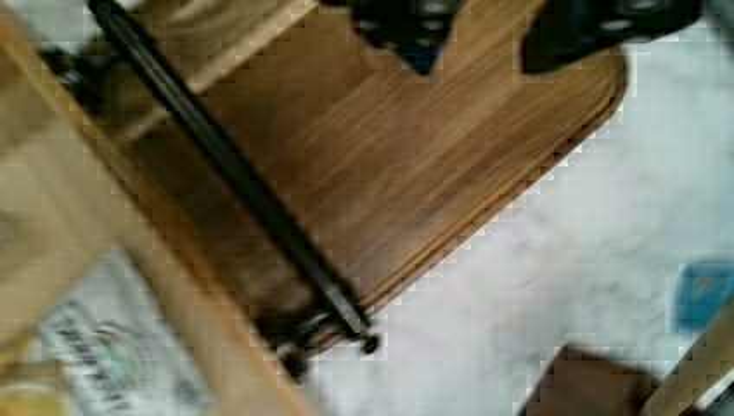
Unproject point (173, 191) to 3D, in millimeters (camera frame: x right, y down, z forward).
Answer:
(-153, -8, 408)

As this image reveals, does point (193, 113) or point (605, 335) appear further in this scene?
point (605, 335)

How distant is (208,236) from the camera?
1.332 ft

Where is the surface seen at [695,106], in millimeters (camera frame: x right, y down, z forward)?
(270, -81, 453)

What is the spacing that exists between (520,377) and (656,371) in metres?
0.110

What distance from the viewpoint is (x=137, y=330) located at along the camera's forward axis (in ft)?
1.178

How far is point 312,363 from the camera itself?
1.335 ft

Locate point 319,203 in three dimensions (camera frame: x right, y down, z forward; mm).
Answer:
(-44, 1, 416)

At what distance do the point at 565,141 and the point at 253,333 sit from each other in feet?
0.949

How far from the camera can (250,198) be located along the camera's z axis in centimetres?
34.1

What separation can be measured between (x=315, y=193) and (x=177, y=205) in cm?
10.4

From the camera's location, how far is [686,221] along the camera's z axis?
0.440 m

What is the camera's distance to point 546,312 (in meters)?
0.424

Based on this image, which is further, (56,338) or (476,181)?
(476,181)

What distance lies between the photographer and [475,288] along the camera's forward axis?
1.387ft

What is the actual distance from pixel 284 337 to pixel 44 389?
0.168 meters

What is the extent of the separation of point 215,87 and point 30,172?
0.481 feet

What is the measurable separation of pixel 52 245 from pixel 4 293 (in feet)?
0.153

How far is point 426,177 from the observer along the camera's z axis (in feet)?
1.395

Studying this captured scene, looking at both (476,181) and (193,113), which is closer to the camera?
(193,113)

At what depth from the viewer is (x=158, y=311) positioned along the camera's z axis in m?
0.380
